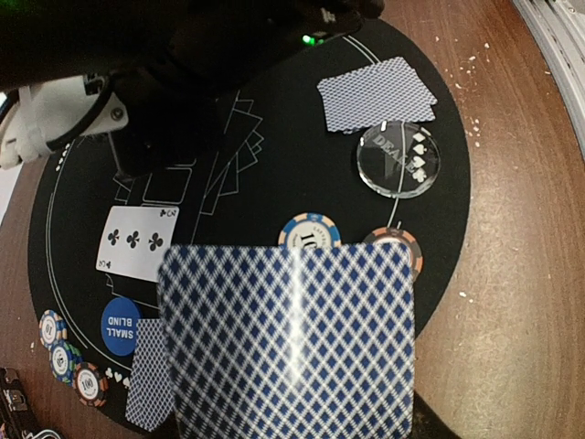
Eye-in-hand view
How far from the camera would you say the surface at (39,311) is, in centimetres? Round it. 24 cm.
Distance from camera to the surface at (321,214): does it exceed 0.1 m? Yes.
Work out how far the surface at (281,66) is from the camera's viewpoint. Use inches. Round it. 10 in.
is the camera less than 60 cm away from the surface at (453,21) Yes.
